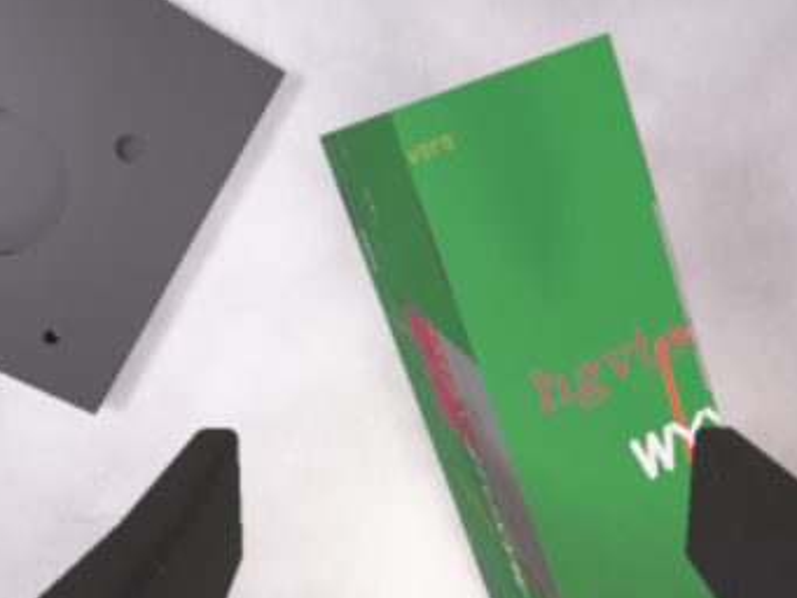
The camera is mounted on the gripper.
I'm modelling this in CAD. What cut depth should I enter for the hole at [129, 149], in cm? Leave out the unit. 0.4
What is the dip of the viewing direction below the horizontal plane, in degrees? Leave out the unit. 76
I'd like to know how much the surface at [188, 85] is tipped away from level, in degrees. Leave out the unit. 0
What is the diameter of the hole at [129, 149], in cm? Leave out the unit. 0.9
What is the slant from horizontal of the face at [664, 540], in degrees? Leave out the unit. 0
